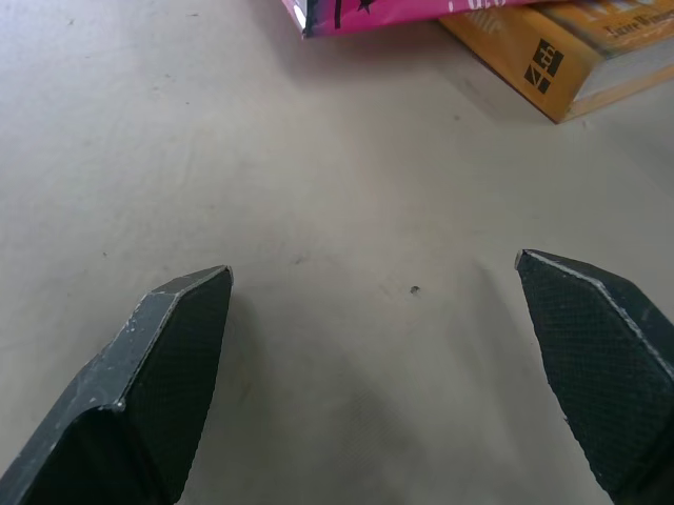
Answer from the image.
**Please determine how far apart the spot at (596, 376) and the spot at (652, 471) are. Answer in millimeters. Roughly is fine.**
15 millimeters

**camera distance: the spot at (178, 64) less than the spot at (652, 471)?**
no

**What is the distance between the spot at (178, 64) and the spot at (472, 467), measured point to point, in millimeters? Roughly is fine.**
160 millimeters

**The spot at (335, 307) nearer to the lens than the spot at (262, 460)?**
no

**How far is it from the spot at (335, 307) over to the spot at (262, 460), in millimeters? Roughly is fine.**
39 millimeters

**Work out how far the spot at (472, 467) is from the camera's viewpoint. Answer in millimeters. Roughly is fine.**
89 millimeters

